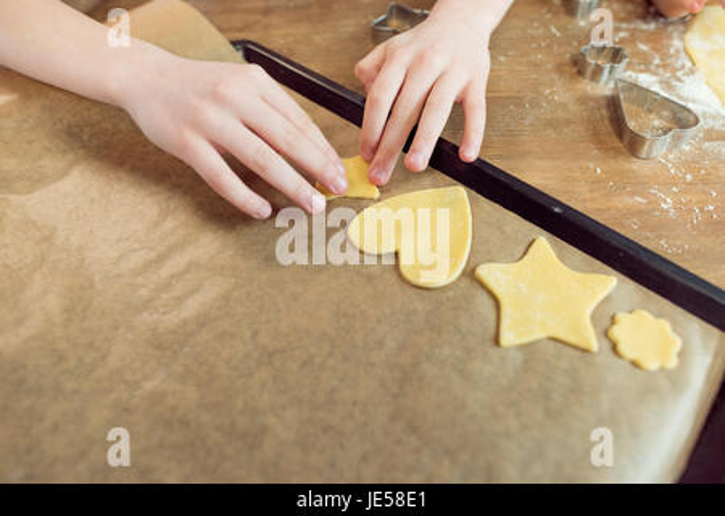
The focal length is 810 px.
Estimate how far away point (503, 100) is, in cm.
56.2
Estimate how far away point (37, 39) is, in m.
0.52
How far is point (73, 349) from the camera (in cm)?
43.4
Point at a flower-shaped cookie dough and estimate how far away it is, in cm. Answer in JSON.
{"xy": [645, 341], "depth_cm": 42.2}
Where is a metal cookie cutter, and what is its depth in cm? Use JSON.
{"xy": [651, 121], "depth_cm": 54.5}
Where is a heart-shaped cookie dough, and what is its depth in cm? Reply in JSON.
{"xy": [419, 234], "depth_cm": 47.2}
